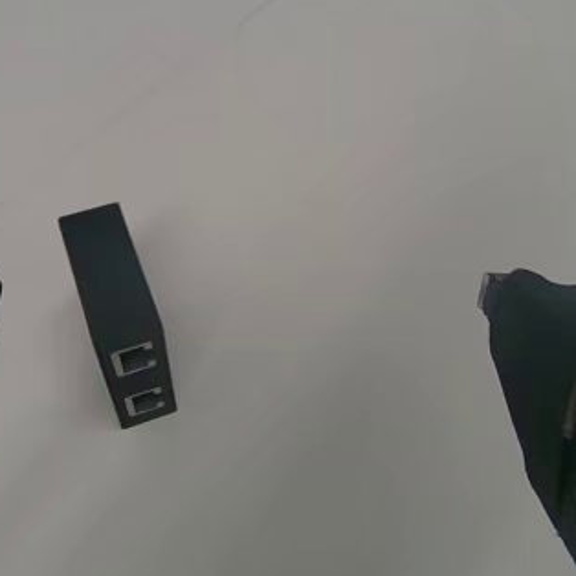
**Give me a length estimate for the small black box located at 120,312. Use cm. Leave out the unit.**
6.0

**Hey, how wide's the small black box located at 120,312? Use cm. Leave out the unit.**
1.7

